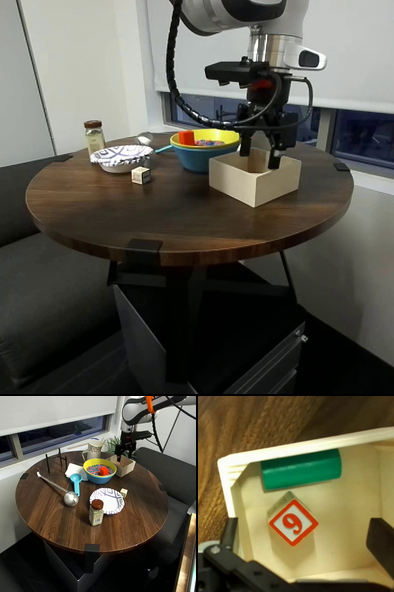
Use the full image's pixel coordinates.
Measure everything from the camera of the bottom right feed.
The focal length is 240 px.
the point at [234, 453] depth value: 8.1 inches
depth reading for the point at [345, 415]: 8.4 inches
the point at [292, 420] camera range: 8.2 inches
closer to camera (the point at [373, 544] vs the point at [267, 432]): The point at [373, 544]
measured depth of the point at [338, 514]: 9.1 inches
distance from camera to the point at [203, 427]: 7.7 inches
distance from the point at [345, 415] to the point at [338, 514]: 3.4 inches
